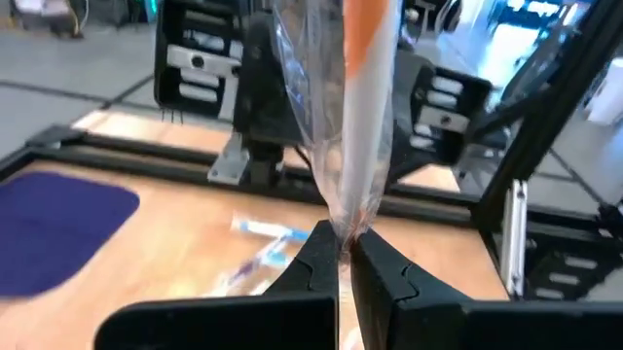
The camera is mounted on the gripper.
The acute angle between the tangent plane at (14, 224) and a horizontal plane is 2 deg.
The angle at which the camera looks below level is 36 deg.
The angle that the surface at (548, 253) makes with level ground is 85 deg.
